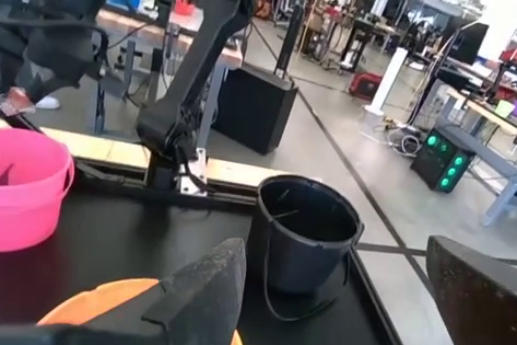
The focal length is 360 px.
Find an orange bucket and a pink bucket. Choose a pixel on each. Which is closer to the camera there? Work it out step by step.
Orange bucket: at (87, 305), depth ≈ 31.2 cm
Pink bucket: at (10, 165), depth ≈ 51.2 cm
Comparison: 31.2 < 51.2
Closer to the camera: orange bucket
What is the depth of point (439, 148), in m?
3.47
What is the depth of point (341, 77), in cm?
588.0
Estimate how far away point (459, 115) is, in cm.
369.7
